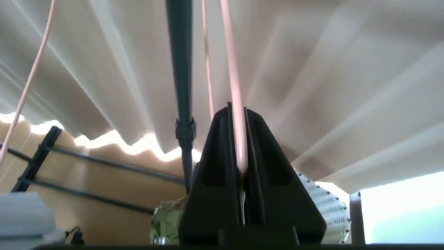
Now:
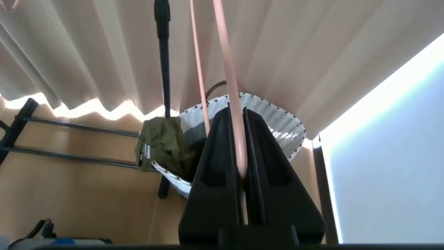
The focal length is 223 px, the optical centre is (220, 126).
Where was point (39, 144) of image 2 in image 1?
[58, 177]
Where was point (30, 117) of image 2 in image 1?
[52, 146]
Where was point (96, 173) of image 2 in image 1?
[113, 215]
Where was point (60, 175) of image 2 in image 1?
[76, 214]
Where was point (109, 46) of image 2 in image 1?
[129, 100]
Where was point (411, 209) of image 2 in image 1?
out of view
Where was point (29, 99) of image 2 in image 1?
[53, 127]
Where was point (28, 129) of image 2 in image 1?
[49, 160]
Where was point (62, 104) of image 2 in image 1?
[82, 133]
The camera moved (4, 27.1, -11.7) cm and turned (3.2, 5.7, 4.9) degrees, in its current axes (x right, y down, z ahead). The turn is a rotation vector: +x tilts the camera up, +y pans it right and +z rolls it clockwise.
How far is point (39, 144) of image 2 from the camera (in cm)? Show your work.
Match in image 1: (58, 177)
Lens distortion: too large to triangulate
Depth ≈ 103.3 cm
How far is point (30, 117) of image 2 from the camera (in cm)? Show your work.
Match in image 1: (52, 146)
Lens distortion: too large to triangulate
Depth ≈ 107.4 cm
